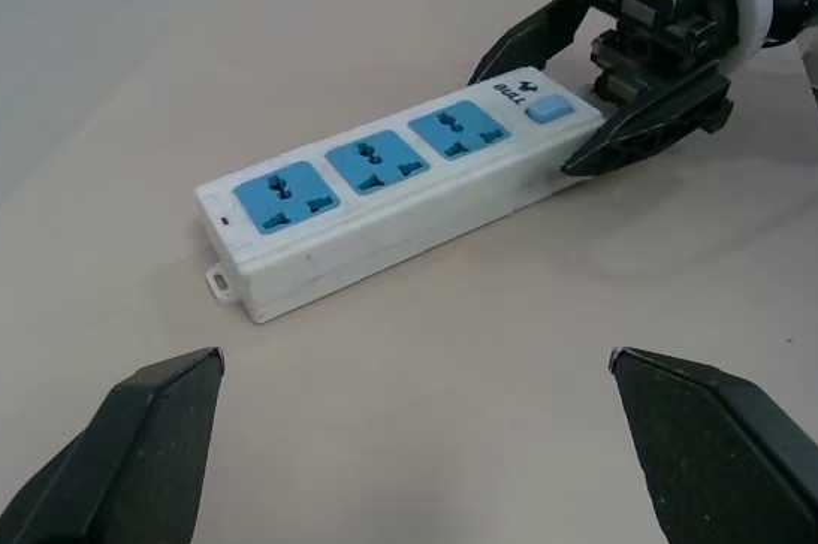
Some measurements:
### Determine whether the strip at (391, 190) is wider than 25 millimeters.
yes

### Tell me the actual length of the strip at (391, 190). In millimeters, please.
Probably 169 millimeters.

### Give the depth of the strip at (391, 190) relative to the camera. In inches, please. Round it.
Approximately 9 inches.

